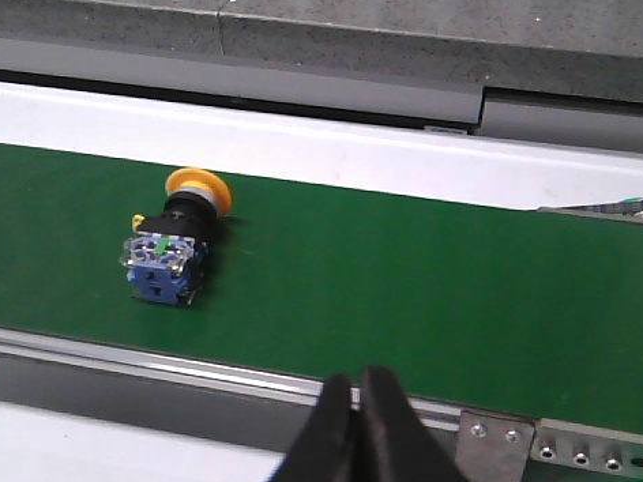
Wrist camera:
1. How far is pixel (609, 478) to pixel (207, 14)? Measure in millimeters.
446 millimeters.
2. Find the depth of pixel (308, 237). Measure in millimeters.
394 millimeters.
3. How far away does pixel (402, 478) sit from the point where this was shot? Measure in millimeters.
78 millimeters.
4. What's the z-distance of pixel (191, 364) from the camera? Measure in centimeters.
33.3 centimeters.
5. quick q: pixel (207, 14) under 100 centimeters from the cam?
Yep.
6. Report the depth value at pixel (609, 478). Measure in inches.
13.7 inches.
